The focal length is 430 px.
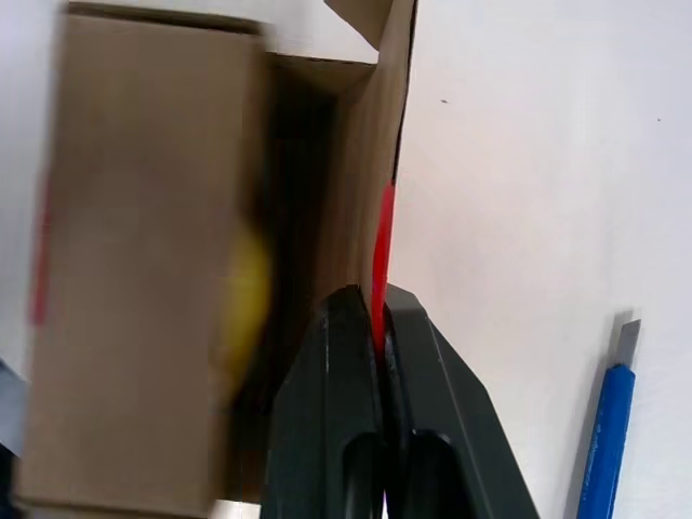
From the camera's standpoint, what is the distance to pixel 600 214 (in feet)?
0.718

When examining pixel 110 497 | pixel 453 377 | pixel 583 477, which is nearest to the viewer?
pixel 453 377

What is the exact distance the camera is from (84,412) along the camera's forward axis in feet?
0.316

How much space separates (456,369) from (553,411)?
0.608ft

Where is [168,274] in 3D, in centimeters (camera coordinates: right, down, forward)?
(-3.9, 0.4, 9.8)

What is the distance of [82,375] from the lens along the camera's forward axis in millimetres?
97

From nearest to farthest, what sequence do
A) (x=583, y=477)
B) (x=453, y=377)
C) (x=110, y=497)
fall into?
(x=453, y=377)
(x=110, y=497)
(x=583, y=477)

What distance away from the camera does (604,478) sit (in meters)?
0.200

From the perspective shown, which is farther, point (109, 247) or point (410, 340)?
point (109, 247)

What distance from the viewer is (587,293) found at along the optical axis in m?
0.217

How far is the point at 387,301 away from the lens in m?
0.074

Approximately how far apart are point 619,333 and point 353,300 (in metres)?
0.200

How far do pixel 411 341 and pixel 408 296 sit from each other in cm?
1.2

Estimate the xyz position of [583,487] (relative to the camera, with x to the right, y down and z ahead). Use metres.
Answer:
(0.120, 0.113, 0.206)

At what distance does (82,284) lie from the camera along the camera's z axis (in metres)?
0.098

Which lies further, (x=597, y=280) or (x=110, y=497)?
(x=597, y=280)

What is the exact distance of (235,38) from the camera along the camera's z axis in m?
0.096

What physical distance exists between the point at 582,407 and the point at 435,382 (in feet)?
0.646

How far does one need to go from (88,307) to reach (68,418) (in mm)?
26

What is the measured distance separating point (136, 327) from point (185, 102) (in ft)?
0.174

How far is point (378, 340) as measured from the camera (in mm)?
70

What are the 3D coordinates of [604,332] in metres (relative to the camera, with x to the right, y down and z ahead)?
(0.136, 0.038, 0.216)

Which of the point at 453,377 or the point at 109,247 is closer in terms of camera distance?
the point at 453,377
